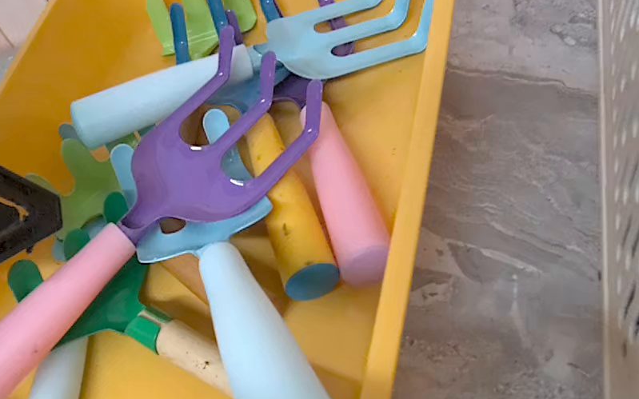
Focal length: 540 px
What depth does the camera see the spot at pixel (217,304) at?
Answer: 19.0 centimeters
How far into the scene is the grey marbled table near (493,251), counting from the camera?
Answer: 24.6 centimeters
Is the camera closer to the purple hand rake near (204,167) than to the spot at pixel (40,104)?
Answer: yes
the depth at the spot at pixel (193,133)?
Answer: 28.6 centimeters
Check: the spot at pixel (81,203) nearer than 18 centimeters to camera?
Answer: no
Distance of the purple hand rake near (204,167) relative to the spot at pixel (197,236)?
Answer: 3.1 centimeters
